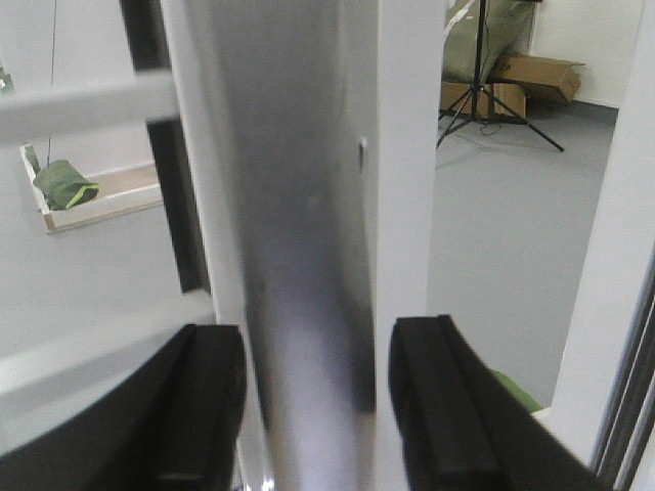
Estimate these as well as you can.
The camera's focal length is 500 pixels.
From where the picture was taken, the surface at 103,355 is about 197 mm away.
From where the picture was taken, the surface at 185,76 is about 155 mm away.
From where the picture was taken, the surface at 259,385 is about 141 mm away.
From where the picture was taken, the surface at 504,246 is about 1978 mm away.
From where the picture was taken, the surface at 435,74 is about 203 mm away.
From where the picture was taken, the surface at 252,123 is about 117 mm away.
